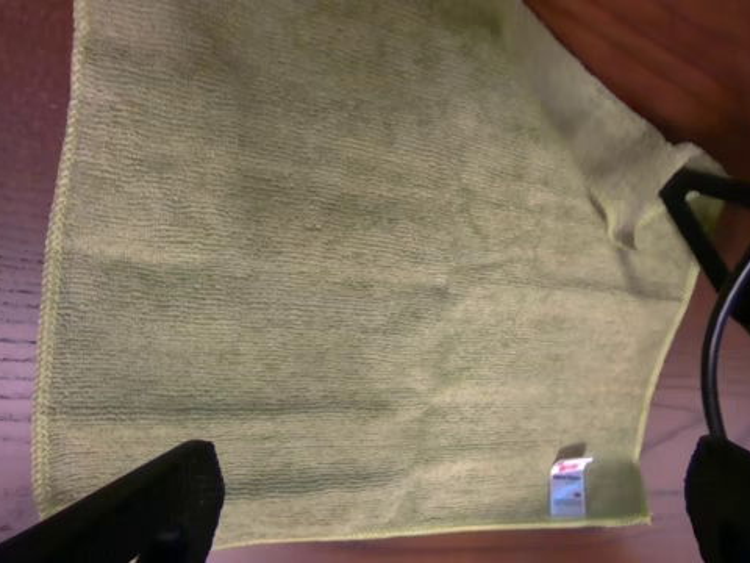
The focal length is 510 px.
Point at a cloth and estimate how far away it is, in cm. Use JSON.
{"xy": [358, 297], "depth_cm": 22.9}
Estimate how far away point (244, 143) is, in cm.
19.5
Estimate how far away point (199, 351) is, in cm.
20.5
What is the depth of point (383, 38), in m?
0.21
